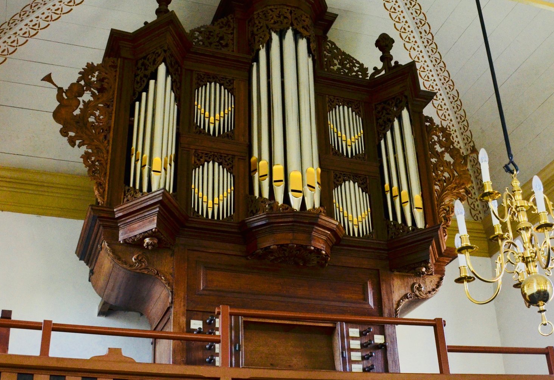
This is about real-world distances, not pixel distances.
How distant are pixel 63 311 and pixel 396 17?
4.73 metres

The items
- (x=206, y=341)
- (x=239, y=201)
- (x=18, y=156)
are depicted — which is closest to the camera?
(x=206, y=341)

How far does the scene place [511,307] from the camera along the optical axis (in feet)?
31.2

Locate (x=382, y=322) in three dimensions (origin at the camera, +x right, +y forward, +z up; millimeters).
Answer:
(805, 6529, -1007)

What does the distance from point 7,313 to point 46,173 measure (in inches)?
113

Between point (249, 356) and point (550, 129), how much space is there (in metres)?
4.17

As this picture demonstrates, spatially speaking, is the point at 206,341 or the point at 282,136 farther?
the point at 282,136

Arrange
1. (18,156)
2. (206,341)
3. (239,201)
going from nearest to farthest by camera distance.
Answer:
(206,341) < (239,201) < (18,156)

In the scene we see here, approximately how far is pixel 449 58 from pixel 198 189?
3.69 meters

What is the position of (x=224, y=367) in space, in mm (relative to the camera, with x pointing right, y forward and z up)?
(-349, 5847, -1189)

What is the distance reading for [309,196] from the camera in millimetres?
7478

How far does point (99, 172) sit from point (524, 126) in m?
4.68

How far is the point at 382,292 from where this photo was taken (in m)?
7.73

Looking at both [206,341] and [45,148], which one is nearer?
[206,341]

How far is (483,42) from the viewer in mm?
9069

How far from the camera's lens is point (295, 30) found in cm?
864

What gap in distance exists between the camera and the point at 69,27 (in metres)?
8.85

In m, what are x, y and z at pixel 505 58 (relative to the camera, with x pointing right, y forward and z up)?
(2.46, 9.04, 1.41)

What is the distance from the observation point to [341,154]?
8.26 meters

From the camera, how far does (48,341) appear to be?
5.69 metres

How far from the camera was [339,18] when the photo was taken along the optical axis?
955cm

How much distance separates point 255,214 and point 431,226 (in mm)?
1635
